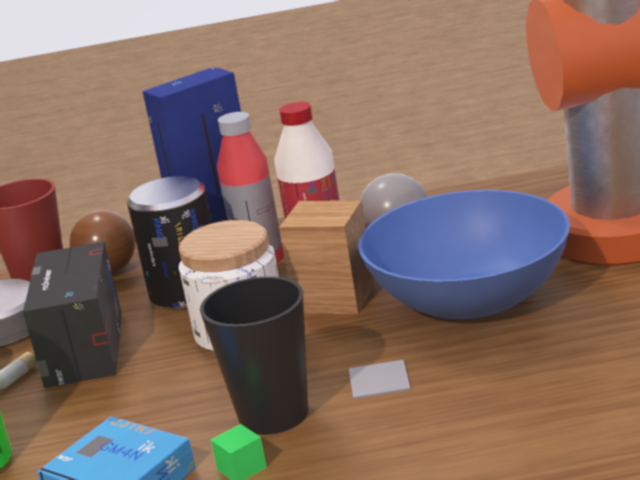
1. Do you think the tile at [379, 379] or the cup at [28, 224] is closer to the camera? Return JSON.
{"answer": "tile"}
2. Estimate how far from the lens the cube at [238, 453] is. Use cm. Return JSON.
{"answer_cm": 97}
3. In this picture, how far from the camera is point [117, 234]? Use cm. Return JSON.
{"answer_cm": 132}
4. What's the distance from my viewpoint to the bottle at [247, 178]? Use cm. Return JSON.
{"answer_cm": 127}
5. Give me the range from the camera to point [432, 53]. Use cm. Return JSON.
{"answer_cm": 478}
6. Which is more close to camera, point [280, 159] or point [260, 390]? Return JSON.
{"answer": "point [260, 390]"}
